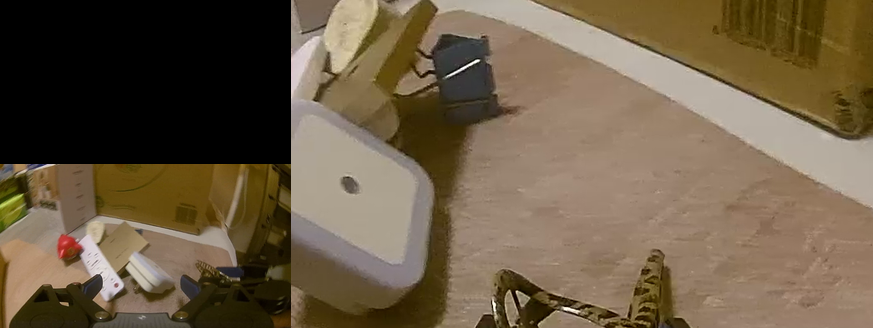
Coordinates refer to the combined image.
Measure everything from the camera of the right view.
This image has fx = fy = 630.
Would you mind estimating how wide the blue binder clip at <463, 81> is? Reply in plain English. I'd put it at 0.027m.
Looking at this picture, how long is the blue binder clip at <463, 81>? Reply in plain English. Probably 0.042m.
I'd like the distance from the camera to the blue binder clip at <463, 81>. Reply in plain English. Maybe 0.277m.
